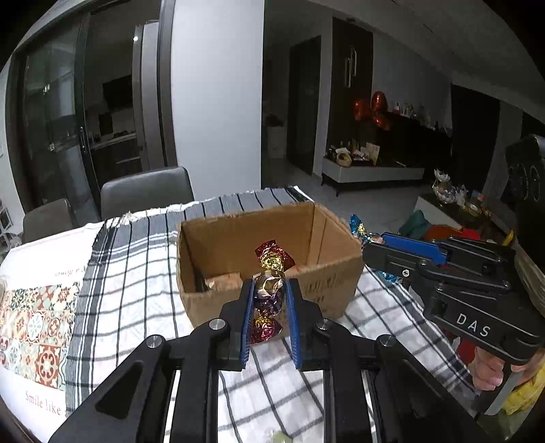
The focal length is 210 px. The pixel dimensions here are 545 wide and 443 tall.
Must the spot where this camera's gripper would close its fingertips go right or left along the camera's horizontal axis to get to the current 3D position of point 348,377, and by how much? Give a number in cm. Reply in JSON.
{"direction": "right", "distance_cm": 2.5}

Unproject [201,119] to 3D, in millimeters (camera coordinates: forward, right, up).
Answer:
(1149, -435, 716)

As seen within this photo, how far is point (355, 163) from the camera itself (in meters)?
2.232

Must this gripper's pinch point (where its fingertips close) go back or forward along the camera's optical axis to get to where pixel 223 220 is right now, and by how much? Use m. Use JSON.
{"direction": "forward", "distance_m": 0.182}

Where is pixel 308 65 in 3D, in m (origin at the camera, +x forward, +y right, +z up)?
(2.225, 0.540, 2.335)

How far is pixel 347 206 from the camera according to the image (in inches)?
85.77

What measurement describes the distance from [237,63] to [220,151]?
2.044ft

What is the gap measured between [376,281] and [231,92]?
1.313 metres

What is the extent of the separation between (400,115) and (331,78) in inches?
46.71

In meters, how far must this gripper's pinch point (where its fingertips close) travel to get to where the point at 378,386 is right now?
0.090

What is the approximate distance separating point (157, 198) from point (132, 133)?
2.771 m

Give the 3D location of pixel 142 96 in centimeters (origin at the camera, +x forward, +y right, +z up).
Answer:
(104.5, -89.8, 95.4)

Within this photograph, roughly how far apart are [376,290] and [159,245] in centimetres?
51.2

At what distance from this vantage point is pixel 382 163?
7.959 feet

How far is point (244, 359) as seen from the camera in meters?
0.069

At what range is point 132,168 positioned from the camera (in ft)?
8.709

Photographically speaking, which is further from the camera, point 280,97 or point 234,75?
point 280,97

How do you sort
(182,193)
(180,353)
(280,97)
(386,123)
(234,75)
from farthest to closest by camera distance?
(280,97) → (386,123) → (234,75) → (182,193) → (180,353)

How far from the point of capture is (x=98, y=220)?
1.304 meters

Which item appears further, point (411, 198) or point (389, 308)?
point (411, 198)

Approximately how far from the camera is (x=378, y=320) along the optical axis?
31.8cm

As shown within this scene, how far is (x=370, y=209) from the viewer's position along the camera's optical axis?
2164mm

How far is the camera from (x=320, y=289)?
0.244 m

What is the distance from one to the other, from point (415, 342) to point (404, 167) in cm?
304.9

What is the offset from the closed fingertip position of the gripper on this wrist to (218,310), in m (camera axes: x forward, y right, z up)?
(0.073, -0.054, -0.047)

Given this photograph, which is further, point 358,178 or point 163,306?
point 358,178

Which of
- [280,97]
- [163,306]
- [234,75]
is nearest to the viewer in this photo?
[163,306]
